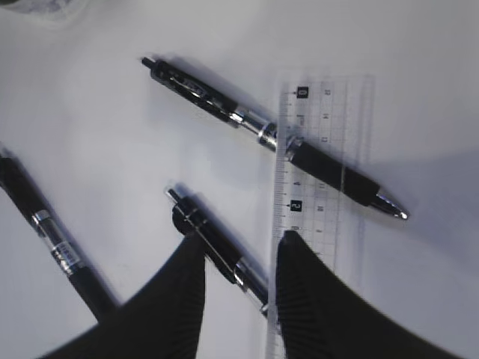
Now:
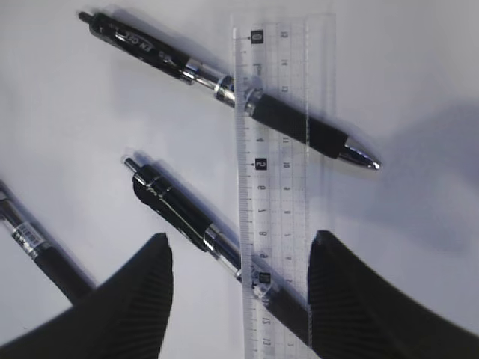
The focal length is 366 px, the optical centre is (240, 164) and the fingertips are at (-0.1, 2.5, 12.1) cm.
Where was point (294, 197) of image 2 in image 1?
[325, 239]
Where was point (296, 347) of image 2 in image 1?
out of view
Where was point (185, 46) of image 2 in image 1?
[234, 94]
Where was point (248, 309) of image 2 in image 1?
[270, 344]
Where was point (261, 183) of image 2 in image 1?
[294, 224]
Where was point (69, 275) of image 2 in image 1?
[99, 294]
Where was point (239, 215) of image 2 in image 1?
[271, 252]
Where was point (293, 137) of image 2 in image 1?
[329, 184]
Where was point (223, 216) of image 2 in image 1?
[254, 252]
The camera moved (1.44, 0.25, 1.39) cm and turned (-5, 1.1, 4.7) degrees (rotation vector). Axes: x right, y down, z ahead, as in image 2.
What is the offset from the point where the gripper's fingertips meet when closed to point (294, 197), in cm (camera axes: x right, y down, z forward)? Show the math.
In image 1: (325, 239)
Lens distortion: small
Corrected for the turn = (325, 239) rotated by (5, -1.1, -4.7) degrees = (321, 199)
Disparity in x = 321 − 294 = 27 px
Pixels from centre = 321 − 240 = 81 px
Depth = (focal length × move right − pixels from centre × move ahead) ÷ disparity = (366 × 1.44 − 81 × 1.39) ÷ 27 = (527.04 − 112.59) ÷ 27 = 414.45 ÷ 27 = 15.3 cm
Right of the camera = (x − centre x) × depth ÷ focal length = (294 − 240) × 15.3 ÷ 366 = 2.3 cm
Down from the camera = (y − centre y) × depth ÷ focal length = (197 − 164) × 15.3 ÷ 366 = 1.4 cm
Offset = (right, down, depth) − fingertips = (2.3, 1.4, 15.3) − (-0.1, 2.5, 12.1) = (2.4, -1.1, 3.2) cm
If I closed now, would that point be between the fingertips? no
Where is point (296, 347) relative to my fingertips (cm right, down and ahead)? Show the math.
In image 1: out of view, so can't triangulate
Depth ≈ 16.3 cm
Right of the camera ≈ 2.5 cm
Down from the camera ≈ 8.0 cm
Offset = (right, down, depth) − fingertips = (2.5, 8.0, 16.3) − (-0.1, 2.5, 12.1) = (2.6, 5.5, 4.2) cm
If I closed now, would that point be between the fingertips? no
